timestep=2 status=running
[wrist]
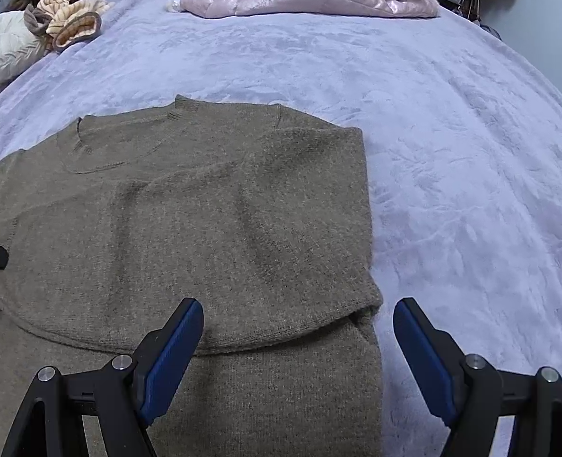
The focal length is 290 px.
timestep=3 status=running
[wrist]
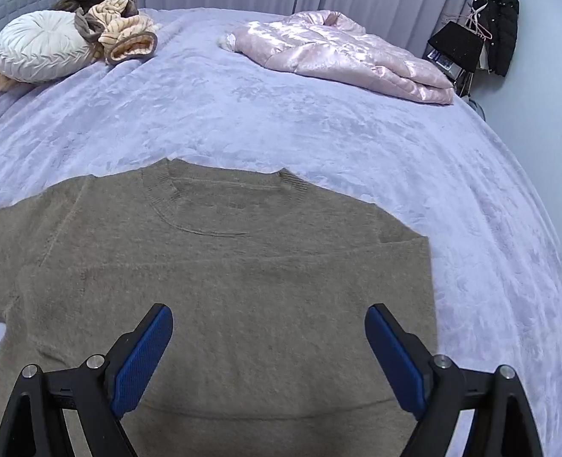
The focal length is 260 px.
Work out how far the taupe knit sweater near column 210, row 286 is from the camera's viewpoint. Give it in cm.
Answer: Roughly 20.2 cm.
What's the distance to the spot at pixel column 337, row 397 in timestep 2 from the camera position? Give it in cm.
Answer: Roughly 12.5 cm.
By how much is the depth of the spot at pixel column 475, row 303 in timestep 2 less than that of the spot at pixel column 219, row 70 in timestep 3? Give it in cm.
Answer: 30.2 cm.
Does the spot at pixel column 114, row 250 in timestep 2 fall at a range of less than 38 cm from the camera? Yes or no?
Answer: Yes.
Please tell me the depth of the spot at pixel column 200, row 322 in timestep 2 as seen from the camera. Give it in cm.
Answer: Roughly 11.6 cm.
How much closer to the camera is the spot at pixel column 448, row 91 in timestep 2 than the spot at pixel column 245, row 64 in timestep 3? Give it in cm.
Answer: 21.4 cm.
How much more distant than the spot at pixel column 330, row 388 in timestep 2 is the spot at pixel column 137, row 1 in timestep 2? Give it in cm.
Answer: Roughly 53.6 cm.
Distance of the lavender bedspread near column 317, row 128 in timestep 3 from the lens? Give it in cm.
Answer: Roughly 35.8 cm.
